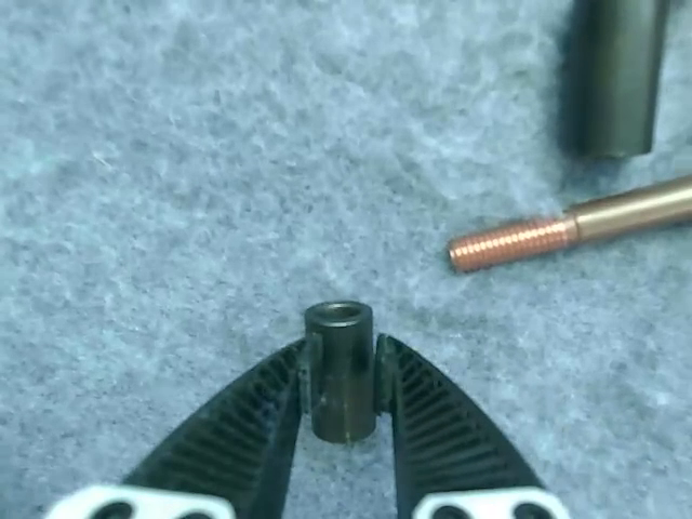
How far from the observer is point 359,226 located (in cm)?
12.8

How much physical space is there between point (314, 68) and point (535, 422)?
0.11 m

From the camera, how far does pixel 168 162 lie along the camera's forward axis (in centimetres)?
13.3

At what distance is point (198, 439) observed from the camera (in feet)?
0.29

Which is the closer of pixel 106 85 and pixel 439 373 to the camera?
pixel 439 373

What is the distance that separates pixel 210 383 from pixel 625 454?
0.389 ft

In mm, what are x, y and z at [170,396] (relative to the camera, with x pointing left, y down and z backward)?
(58, 42, -151)

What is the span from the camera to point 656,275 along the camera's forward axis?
0.389 ft

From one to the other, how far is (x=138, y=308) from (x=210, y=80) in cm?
6.9

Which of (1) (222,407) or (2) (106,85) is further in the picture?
(2) (106,85)

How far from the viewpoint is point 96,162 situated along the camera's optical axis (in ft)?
0.45

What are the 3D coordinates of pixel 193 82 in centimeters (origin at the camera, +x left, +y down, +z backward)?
(4.3, -4.6, -12.6)

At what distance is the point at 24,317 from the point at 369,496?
12.1 centimetres

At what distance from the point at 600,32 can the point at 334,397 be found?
9.7 centimetres

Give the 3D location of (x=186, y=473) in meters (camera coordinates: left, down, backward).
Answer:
(0.029, 0.035, -0.081)

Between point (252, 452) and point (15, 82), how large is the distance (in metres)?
0.12

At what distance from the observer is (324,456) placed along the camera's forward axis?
148mm

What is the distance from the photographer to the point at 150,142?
0.13 metres

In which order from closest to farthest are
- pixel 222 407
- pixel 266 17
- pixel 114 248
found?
pixel 222 407 → pixel 266 17 → pixel 114 248

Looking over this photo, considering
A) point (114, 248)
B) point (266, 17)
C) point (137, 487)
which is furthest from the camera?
point (114, 248)

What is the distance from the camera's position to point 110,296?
0.15m

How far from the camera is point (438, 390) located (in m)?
0.10
